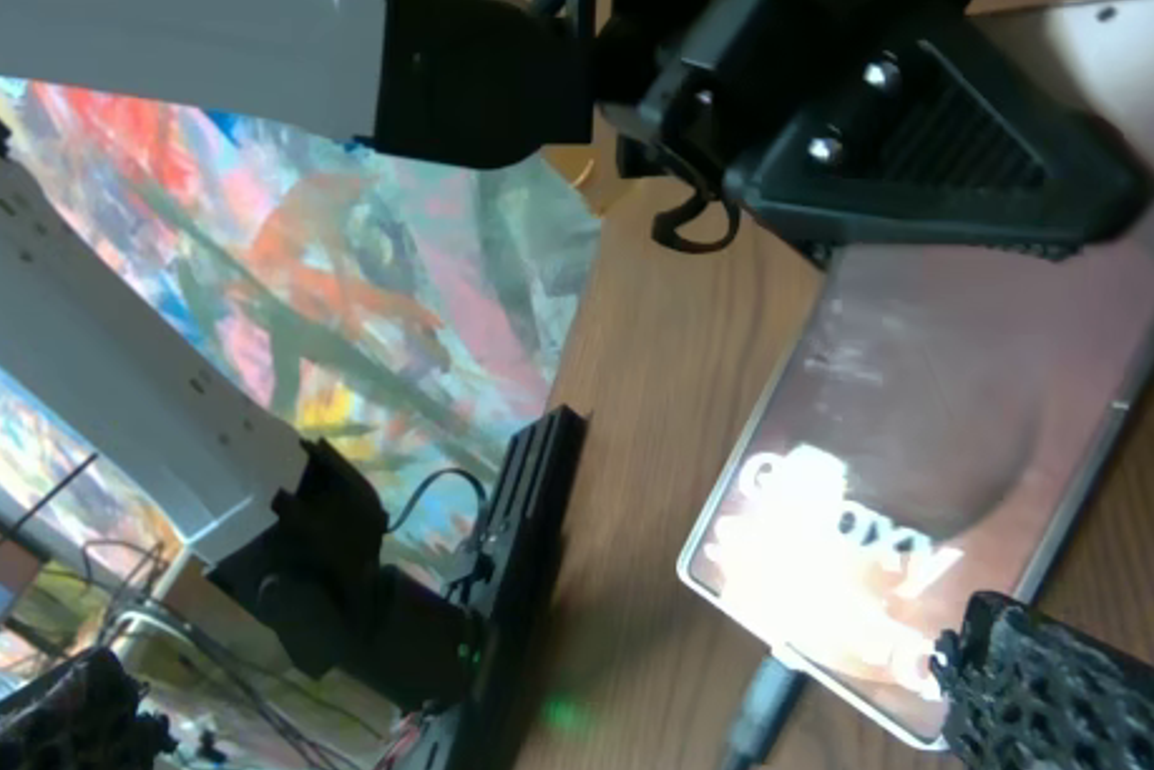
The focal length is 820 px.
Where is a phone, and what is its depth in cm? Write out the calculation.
Position in the image: (918, 454)
Edge pixels: (908, 247), (1148, 374)
Apparent size = √((1148 - 908)² + (374 - 247)²) = 272 px
Real size ≈ 5.4 cm
Depth = focal length · real size / apparent size = 820 · 5.4 / 272 = 16.3 cm
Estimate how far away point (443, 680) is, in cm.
42.2
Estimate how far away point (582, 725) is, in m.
0.383
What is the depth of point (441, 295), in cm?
103.1
